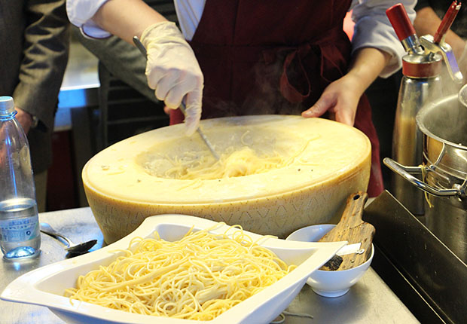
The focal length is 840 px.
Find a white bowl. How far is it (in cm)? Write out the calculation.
Pixel: (330, 277)
Endpoints: (303, 227), (347, 291)
Size in pixels = √((347 - 303)² + (291 - 227)²) = 78 px
Real size ≈ 10.1 cm
Distance from the camera = focal length · real size / size in pixels = 840 · 10.1 / 78 = 108.8 cm
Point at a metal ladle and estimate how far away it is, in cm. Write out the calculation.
Pixel: (181, 105)
Endpoints: (133, 38), (218, 160)
Size in pixels = √((218 - 133)² + (160 - 38)²) = 149 px
Real size ≈ 24.4 cm
Distance from the camera = focal length · real size / size in pixels = 840 · 24.4 / 149 = 137.6 cm
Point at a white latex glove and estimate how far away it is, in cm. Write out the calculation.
Pixel: (174, 71)
Endpoints: (156, 24), (195, 129)
Size in pixels = √((195 - 156)² + (129 - 24)²) = 112 px
Real size ≈ 18.7 cm
Distance from the camera = focal length · real size / size in pixels = 840 · 18.7 / 112 = 140.2 cm
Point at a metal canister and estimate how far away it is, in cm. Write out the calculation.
Pixel: (416, 97)
Endpoints: (403, 7), (406, 207)
Size in pixels = √((406 - 403)² + (207 - 7)²) = 200 px
Real size ≈ 32.4 cm
Distance from the camera = focal length · real size / size in pixels = 840 · 32.4 / 200 = 136.1 cm
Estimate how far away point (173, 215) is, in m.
1.147
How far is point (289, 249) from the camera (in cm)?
107.0
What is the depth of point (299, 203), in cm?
116.3
